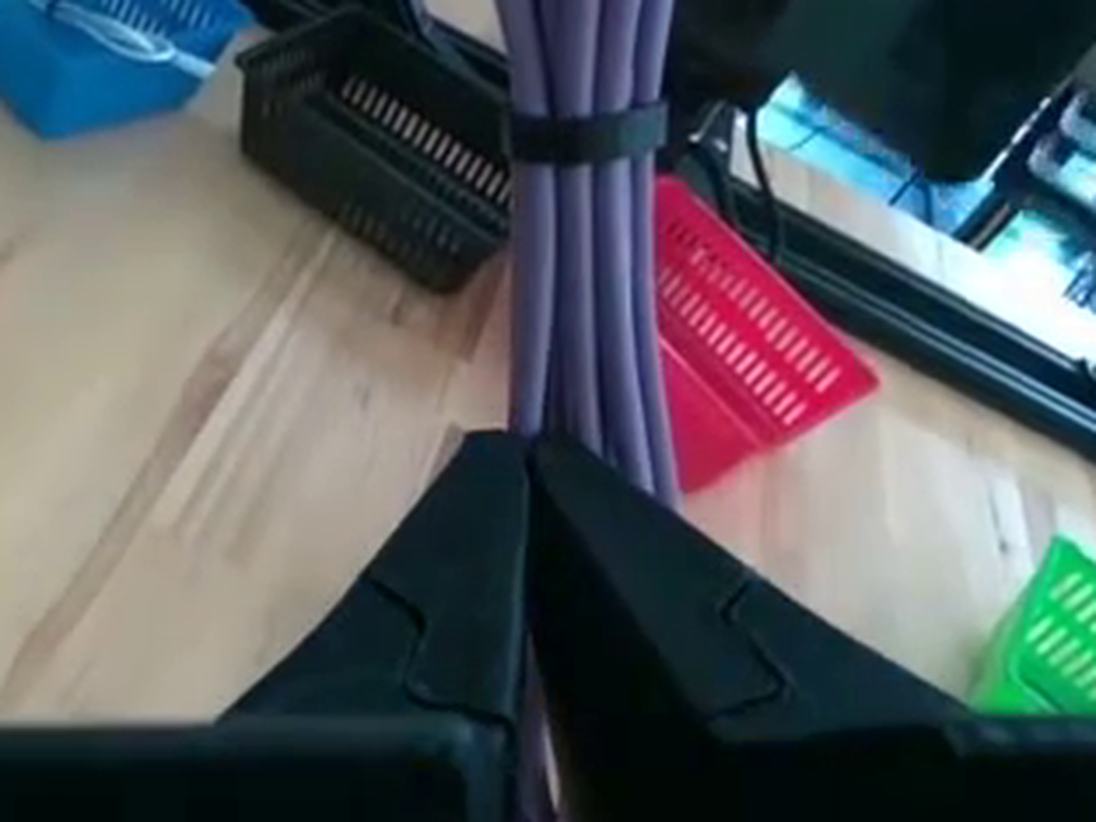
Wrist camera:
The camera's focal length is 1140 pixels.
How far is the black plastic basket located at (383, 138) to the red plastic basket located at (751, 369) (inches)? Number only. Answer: 9.0
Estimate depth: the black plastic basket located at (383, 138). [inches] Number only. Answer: 24.1
